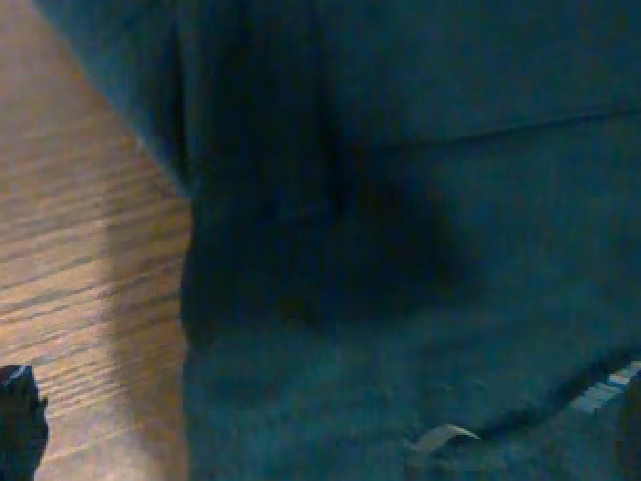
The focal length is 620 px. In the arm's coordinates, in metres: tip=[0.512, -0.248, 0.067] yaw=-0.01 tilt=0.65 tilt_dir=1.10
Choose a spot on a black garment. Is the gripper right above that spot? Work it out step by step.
Black garment: at (561, 163)
Going straight down, the gripper lands at: (255, 350)
Gap right in the image ≈ 0.084 m
Gap up in the image ≈ 0.048 m
Image right, in the arm's axes = (cos(yaw), sin(yaw)) = (cos(-0.01), sin(-0.01)) = (1.000, -0.010)
Image up, in the arm's axes = (-sin(yaw), cos(yaw)) = (0.010, 1.000)
Move = gap right × image right + gap up × image up = 0.084 × (1.000, -0.010) + 0.048 × (0.010, 1.000) = (0.084, 0.047) m
Target = tip + move = (0.512, -0.248) + (0.084, 0.047) = (0.596, -0.201) m
Distance to move = √(0.084² + 0.047²) = 0.096 m
Lined up (within 0.02 m)? 0.096 ≥ 0.02, so no
